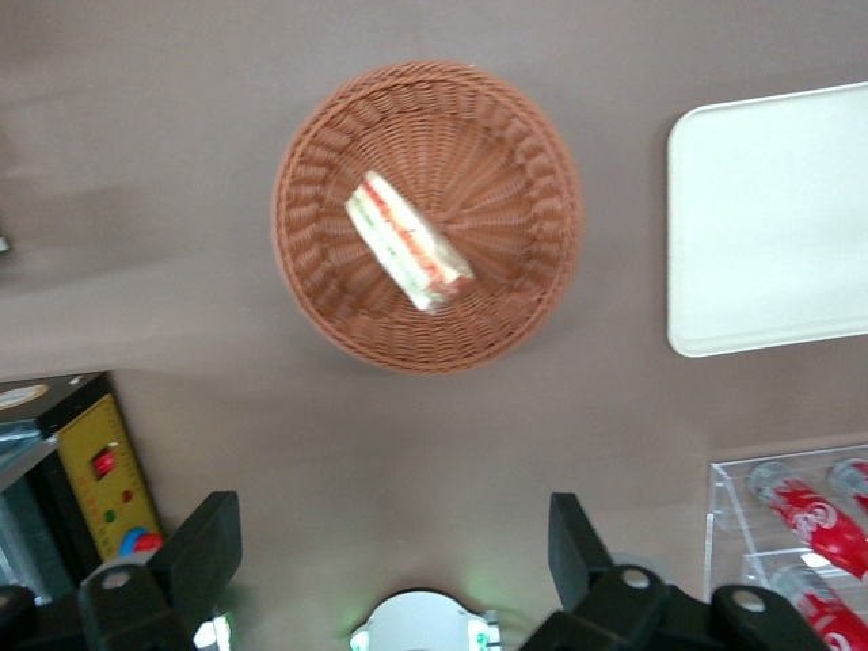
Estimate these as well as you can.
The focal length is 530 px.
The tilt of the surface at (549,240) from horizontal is 61°.
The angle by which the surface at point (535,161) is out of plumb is 27°.
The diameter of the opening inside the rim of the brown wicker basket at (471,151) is 27.3 cm.
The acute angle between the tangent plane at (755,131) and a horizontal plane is 1°.
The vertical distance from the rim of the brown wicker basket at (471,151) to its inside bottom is 5.3 cm.
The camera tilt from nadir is 18°.
